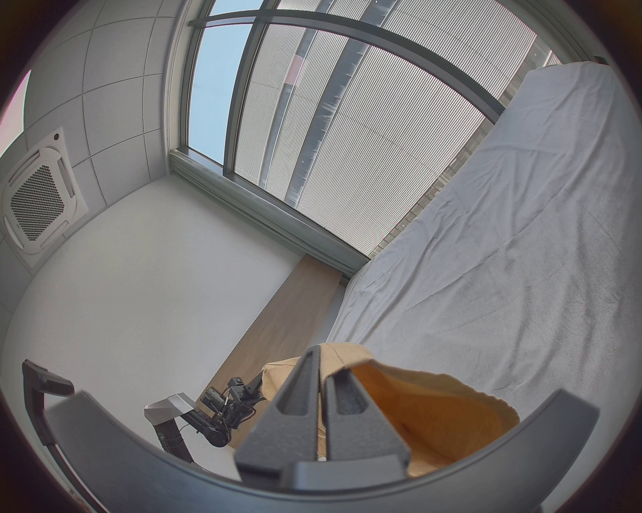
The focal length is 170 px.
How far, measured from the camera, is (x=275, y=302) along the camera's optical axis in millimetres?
1218

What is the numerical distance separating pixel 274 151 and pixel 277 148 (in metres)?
0.044

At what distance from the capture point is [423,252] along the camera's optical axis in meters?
0.664

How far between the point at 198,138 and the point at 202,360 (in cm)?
220.0

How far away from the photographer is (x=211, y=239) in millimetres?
1377

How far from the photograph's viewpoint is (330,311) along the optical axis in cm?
132.5

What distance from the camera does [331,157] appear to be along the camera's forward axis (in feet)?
3.659

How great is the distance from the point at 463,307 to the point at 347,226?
3.745ft

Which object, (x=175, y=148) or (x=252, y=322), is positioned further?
(x=175, y=148)

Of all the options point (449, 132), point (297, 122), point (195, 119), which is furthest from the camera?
point (195, 119)

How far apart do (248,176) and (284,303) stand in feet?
4.094

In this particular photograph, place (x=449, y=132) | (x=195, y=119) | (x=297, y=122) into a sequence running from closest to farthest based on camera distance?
(x=449, y=132)
(x=297, y=122)
(x=195, y=119)

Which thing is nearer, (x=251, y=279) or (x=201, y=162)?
(x=251, y=279)

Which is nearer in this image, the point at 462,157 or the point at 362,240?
the point at 462,157

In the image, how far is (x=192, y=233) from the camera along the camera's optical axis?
1.343m

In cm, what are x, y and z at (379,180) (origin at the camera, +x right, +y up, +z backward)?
(39.2, 52.1, -107.5)

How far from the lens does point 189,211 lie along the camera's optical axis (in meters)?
1.462

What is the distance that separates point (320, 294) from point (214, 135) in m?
1.899

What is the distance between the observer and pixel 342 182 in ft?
3.921

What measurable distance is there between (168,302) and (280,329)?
2.710ft

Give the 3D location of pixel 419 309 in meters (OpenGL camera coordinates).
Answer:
(0.312, -0.164, -0.495)

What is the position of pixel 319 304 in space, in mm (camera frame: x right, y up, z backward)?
(-14, -362, -1325)

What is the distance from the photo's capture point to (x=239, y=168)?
151.7cm
